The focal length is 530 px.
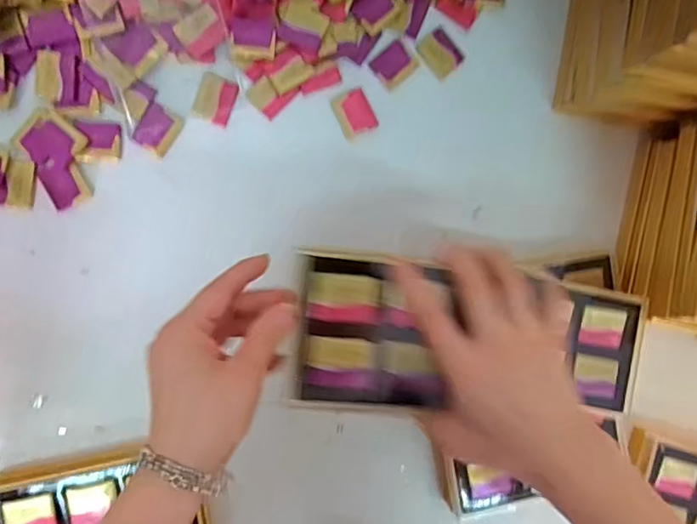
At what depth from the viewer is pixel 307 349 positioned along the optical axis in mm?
350

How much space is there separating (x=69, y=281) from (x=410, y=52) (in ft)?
1.22

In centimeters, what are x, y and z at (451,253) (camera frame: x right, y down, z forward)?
(6.7, -0.5, 34.5)

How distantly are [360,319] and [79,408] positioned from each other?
0.29 metres

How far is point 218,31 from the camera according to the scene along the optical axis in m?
0.46

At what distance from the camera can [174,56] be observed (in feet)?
1.56

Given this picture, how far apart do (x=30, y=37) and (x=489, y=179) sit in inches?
16.77

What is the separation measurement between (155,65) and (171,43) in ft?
0.08

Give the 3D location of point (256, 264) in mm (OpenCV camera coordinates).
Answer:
(-59, 1, 344)

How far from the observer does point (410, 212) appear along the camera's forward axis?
515 millimetres

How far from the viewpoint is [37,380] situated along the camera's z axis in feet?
1.53

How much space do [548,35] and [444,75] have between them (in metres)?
0.11

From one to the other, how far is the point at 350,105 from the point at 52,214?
28.1 cm

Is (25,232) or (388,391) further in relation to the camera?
(25,232)

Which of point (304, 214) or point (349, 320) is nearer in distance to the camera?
point (349, 320)

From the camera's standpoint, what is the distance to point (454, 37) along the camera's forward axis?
51.0 cm

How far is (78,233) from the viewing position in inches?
18.42

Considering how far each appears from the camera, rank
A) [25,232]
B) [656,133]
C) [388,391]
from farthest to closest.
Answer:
[656,133], [25,232], [388,391]

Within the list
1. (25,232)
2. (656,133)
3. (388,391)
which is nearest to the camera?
(388,391)

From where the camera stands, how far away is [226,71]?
48.2 centimetres

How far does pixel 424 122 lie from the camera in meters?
0.50

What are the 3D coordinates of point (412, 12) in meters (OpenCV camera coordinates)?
(0.061, -0.235, 0.503)

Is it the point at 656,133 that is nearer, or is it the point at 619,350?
the point at 619,350
